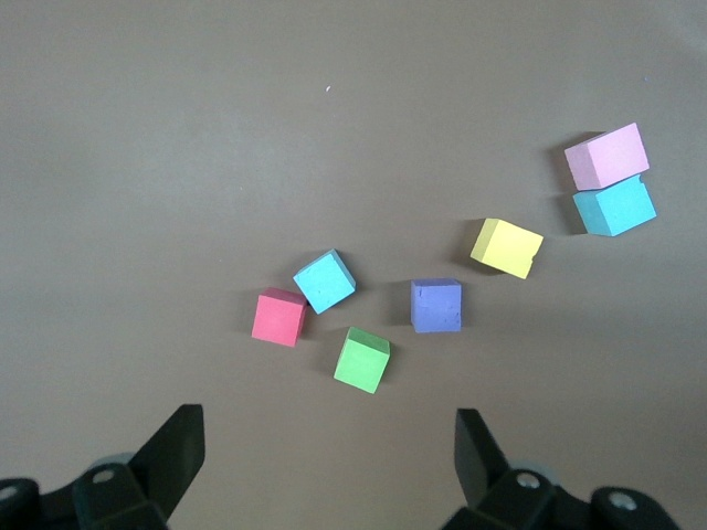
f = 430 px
How far forward until the jaws are level with the red block at (x=278, y=322)? Round it.
40 centimeters ahead.
How far is the green block at (x=365, y=356) from where the fingertips are? Round it.
It's 41 centimeters.
How far must I translate sideways so my jaws align with the red block at (x=278, y=322)? Round it.
From here, 9 centimeters left.
How far to the left or right of where the gripper is pointing is the purple block at (x=435, y=297)? Round it.
That's 11 centimeters right.
Which direction, up or down in its own view, must the hand go to point right at the yellow cube?
Needs to go up.
